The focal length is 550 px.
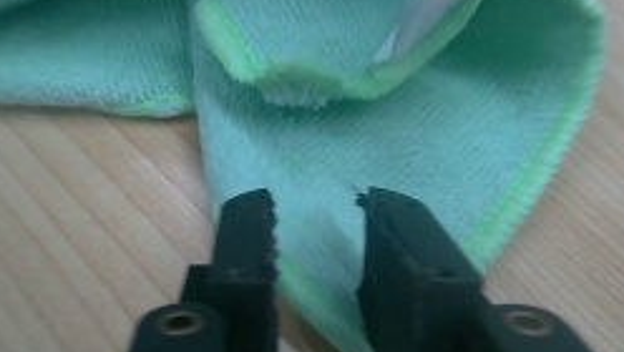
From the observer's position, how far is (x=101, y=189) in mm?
136

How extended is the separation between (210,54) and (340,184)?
4.2cm

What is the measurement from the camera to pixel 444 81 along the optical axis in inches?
4.91

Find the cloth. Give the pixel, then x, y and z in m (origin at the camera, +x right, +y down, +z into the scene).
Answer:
[393, 154], at (0.017, -0.004, 0.119)

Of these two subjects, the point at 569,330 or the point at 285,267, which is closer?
the point at 569,330

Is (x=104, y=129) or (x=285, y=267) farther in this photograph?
(x=104, y=129)

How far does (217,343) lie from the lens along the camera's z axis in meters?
0.063

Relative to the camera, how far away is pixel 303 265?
0.102 metres

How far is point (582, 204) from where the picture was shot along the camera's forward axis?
139 millimetres

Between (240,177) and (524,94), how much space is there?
0.209ft

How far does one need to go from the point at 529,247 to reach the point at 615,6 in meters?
0.090

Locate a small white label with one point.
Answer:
(444, 6)

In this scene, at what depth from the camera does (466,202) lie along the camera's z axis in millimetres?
114

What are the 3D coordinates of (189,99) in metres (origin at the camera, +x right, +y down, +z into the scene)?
(-0.032, -0.020, 0.143)

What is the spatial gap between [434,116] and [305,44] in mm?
33

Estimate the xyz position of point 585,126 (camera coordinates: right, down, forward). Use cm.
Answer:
(7.1, -1.3, 15.0)

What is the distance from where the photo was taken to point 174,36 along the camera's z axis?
0.470 feet

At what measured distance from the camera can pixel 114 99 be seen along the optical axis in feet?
0.469

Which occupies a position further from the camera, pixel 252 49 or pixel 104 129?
pixel 104 129
